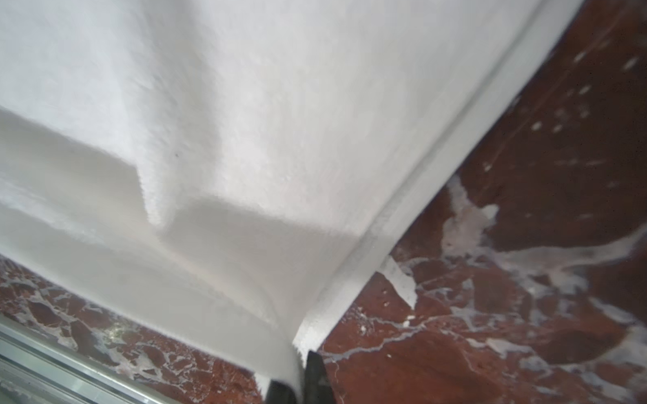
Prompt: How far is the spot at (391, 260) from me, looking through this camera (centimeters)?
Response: About 11.8cm.

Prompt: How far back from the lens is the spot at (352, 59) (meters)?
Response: Estimated at 0.086m.

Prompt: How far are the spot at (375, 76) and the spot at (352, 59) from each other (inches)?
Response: Approximately 0.4in.

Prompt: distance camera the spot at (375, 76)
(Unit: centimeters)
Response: 8.8cm from the camera.

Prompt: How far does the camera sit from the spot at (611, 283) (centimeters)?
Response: It's roughly 11.0cm from the lens.

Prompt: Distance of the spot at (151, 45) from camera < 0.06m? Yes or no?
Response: no

